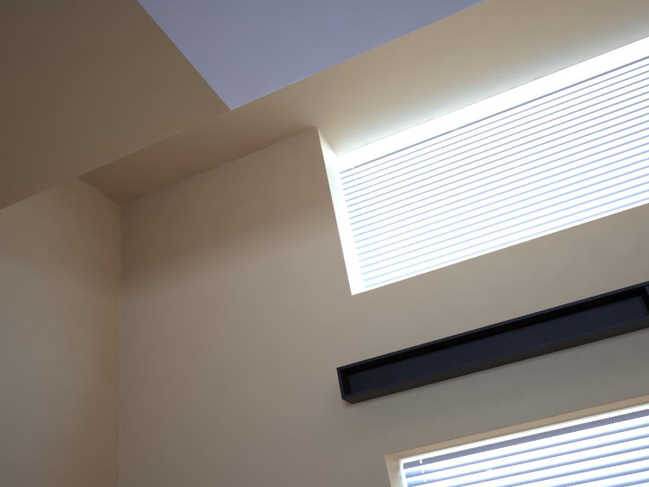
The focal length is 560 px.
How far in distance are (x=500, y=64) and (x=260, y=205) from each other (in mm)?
2289

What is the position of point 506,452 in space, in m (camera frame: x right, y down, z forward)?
(1.20, 1.28, 3.70)

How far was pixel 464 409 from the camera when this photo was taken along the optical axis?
3.56m

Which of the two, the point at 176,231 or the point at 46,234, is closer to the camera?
the point at 46,234

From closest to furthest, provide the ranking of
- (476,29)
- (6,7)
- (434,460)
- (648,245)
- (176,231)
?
(6,7) < (648,245) < (434,460) < (476,29) < (176,231)

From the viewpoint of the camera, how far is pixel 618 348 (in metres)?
3.36

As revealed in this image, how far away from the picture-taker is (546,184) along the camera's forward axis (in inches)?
169

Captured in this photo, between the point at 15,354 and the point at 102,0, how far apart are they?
8.31ft

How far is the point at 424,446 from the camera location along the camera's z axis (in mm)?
3571

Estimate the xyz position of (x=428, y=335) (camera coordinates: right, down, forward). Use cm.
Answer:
(71, 53, 382)

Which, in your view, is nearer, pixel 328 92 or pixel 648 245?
pixel 648 245

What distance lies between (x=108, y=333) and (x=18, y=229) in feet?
3.62

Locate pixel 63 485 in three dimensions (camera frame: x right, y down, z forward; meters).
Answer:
(-1.76, 1.53, 3.80)

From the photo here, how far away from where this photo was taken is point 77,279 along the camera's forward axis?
455 centimetres

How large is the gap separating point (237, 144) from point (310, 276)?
1.43 m

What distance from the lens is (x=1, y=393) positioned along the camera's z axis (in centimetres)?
357

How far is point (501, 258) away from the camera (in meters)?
3.84

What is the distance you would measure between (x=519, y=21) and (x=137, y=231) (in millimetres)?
3693

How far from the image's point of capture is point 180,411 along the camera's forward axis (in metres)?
4.32

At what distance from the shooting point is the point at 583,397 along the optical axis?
3332 mm

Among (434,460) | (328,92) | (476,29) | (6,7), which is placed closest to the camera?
(6,7)

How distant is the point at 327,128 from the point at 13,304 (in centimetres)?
282

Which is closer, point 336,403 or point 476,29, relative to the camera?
point 336,403
